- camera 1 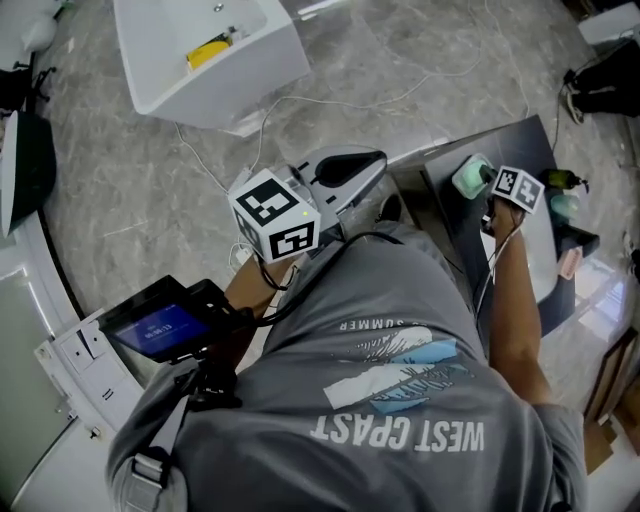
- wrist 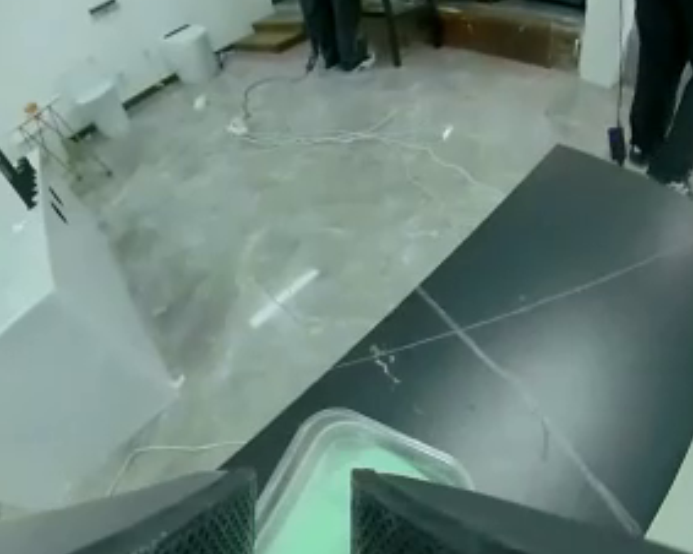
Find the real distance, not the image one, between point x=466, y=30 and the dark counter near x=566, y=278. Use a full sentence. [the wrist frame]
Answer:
From point x=466, y=30 to the dark counter near x=566, y=278 it is 279cm.
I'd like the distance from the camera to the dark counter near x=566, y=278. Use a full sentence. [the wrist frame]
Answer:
Measured from the camera, the dark counter near x=566, y=278 is 25cm away.
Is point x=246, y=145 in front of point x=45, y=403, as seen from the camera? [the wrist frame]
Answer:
No.
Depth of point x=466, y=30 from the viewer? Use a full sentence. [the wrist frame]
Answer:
Measured from the camera, point x=466, y=30 is 233cm away.
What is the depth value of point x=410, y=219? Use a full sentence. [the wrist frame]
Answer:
The z-distance from the camera to point x=410, y=219 is 141cm.
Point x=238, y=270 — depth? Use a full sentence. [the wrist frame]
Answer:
Looking through the camera, point x=238, y=270 is about 141cm away.
